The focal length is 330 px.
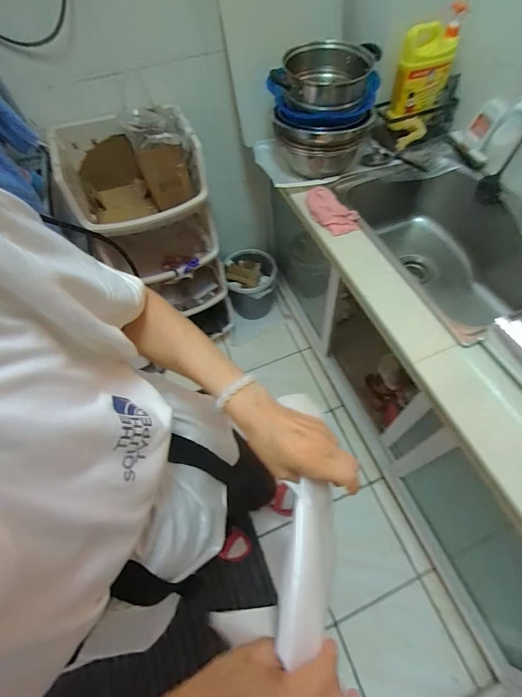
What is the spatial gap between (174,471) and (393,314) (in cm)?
52.7

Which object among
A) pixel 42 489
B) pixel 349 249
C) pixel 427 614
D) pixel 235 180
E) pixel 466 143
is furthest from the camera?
pixel 235 180

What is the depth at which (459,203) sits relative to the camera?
93.5 cm

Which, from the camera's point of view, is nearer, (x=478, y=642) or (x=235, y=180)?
(x=478, y=642)

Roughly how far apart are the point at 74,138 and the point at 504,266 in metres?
1.28

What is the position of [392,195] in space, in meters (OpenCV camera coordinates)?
(0.412, -0.475, 0.985)

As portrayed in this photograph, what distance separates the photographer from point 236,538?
111.6 centimetres

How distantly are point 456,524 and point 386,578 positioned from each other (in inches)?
12.61

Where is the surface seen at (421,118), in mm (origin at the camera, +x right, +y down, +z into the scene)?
(452, -645, 876)

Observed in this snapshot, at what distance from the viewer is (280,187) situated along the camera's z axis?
864 mm

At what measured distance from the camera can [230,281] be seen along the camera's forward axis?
147.6 cm

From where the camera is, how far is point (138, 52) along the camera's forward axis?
2.979 feet

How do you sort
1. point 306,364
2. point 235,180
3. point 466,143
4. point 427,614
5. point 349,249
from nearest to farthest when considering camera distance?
point 349,249 → point 466,143 → point 427,614 → point 235,180 → point 306,364

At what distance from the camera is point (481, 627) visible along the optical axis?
2.970ft

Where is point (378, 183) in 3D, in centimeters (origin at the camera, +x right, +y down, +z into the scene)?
(35.2, -48.9, 93.8)

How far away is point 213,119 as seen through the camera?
1.02m

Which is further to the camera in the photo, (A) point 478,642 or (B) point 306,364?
(B) point 306,364

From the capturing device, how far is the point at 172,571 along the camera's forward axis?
389mm

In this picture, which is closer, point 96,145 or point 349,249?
point 349,249

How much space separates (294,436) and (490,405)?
453mm

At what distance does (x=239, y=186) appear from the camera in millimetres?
1278

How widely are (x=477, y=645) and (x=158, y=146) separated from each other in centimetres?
161.0

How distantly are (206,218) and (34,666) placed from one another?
101.1 cm
